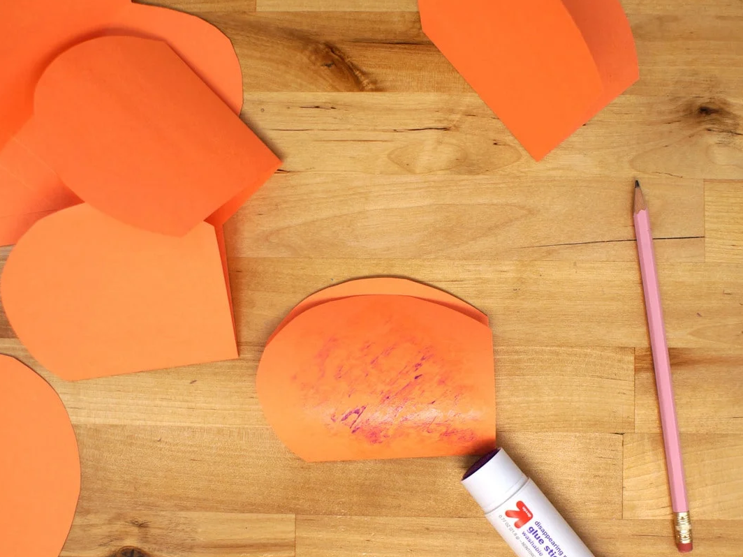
The estimated width of the orange paper cutout seen at x=144, y=134 is 8.4 centimeters.
Width-wise, the pink pencil seen at x=663, y=373 comes in at 0.6 centimeters.
In real life, the pink pencil seen at x=663, y=373 is about 18.4 centimeters long.
Tip to tip, the orange paper cutout seen at x=144, y=134 measures about 11.8 centimeters.
The camera's distance to the glue stick comes out to 39.8 centimeters.
